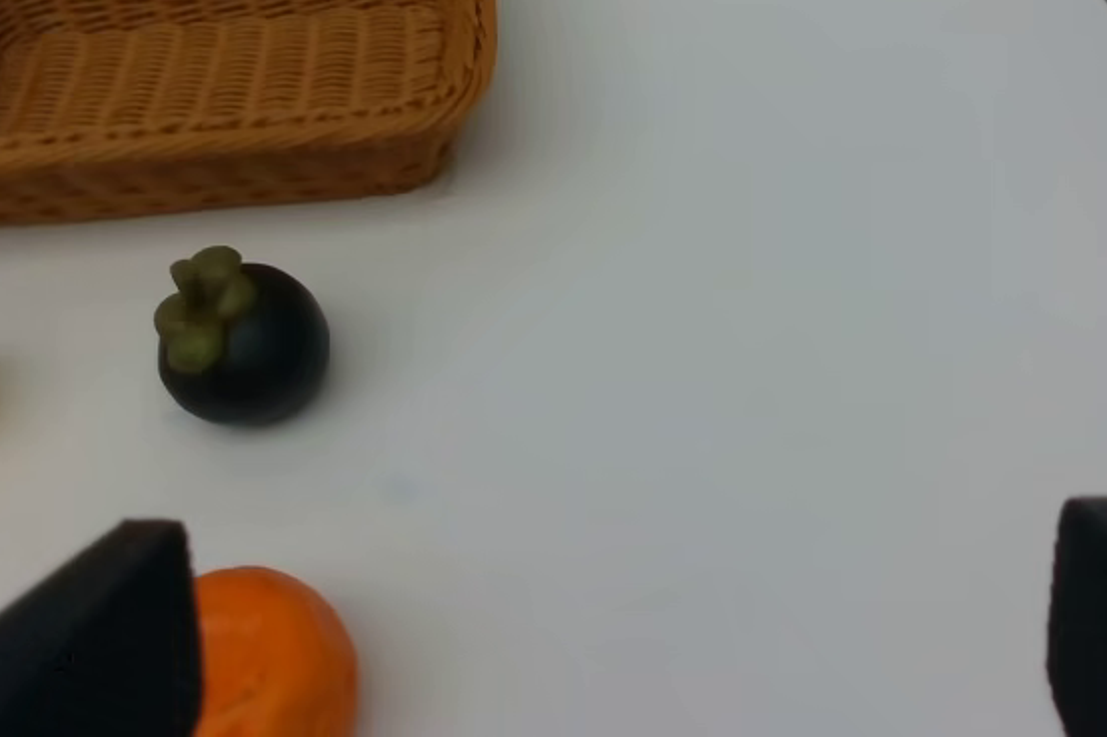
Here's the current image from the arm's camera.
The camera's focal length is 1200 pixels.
1. Teleop here, how wide is the mangosteen so I can set the jaws in cm? Number only.
6.6
2. I'm trying to tell which is farther from the camera, the mangosteen or the brown basket.
brown basket
